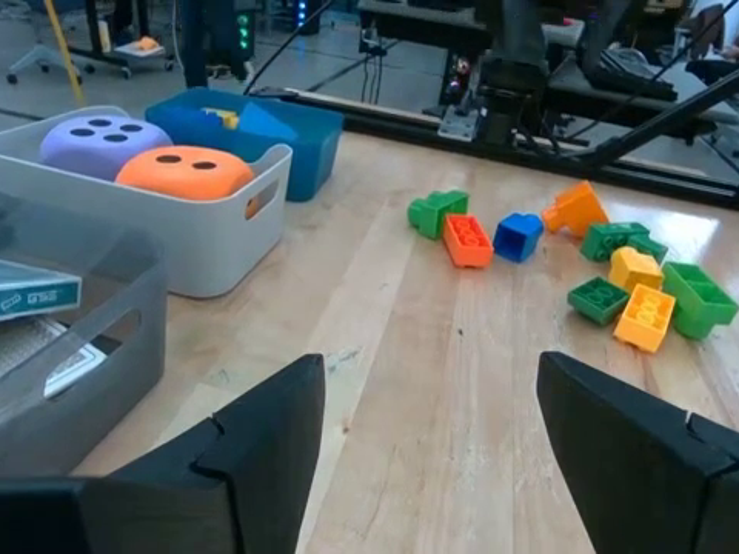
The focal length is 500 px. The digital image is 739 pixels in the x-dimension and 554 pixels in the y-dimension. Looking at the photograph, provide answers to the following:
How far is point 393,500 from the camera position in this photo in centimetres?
25.8

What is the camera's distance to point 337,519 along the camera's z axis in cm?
24.7

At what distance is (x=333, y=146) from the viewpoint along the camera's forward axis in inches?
21.66

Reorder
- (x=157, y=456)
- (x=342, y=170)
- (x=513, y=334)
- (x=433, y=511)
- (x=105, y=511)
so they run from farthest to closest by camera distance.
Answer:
(x=342, y=170) → (x=513, y=334) → (x=433, y=511) → (x=157, y=456) → (x=105, y=511)

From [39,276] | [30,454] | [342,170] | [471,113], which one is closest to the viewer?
[30,454]

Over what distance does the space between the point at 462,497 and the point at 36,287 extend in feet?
0.849

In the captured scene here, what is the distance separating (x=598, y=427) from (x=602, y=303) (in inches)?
13.98

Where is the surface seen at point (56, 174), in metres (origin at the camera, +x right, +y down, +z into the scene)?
(-0.208, -0.068, 0.334)

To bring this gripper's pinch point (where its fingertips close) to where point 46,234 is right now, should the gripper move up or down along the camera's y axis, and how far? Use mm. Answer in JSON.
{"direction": "up", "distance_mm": 47}

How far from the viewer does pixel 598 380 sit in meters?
0.086

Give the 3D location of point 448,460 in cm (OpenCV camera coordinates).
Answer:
(4.6, 10.5, 28.2)

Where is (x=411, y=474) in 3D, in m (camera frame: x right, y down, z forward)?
(0.024, 0.109, 0.272)

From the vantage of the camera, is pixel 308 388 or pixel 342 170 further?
pixel 342 170

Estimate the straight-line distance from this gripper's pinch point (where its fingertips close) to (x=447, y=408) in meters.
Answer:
0.219

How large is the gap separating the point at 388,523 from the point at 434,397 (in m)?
0.093

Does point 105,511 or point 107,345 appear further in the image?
point 107,345

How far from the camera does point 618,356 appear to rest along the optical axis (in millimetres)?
376

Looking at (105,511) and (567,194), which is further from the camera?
(567,194)

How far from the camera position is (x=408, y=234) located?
50.0 centimetres

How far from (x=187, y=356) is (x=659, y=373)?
33.9 centimetres

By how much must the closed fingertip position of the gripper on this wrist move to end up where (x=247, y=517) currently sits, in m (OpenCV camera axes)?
(-0.029, 0.010, -0.046)

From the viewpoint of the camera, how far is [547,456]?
0.292 m

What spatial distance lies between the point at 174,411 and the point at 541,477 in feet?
0.701

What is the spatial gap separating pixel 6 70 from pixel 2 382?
321.5 centimetres

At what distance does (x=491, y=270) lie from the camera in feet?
1.514

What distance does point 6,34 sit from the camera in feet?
10.657

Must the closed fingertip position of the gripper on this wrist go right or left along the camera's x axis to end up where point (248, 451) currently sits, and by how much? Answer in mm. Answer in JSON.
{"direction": "left", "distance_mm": 29}
